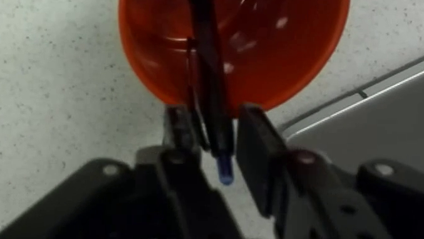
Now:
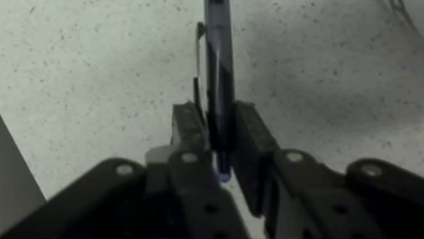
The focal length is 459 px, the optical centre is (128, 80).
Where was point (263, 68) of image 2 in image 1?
[55, 96]
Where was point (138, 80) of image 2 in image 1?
out of view
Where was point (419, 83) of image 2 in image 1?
hidden
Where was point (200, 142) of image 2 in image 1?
on the gripper
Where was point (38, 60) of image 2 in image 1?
out of view
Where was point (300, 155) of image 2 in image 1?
on the gripper
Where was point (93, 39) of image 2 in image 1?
out of view
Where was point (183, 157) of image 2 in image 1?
on the gripper
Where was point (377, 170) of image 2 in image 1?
on the gripper
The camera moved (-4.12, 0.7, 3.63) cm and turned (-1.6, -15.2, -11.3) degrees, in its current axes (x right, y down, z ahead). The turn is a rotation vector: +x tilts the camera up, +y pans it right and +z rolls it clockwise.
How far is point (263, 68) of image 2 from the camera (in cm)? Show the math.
Match in image 1: (55, 96)
Lens distortion: small
Without the rotation = (55, 96) rotated by (1.6, 15.2, 11.3) degrees = (176, 81)
Parallax in x = 176 − 263 = -87 px
Pixels from centre = 176 − 128 = 48 px
Depth = (focal length × move right − pixels from centre × move ahead) ÷ parallax = (459 × (-4.12) − 48 × 3.63) ÷ (-87) = (-1891.08 − 174.24) ÷ (-87) = -2065.32 ÷ (-87) = 23.7 cm
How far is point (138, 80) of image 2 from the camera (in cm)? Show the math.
Match in image 1: out of view, so can't triangulate
Depth by eye ≈ 25.9 cm
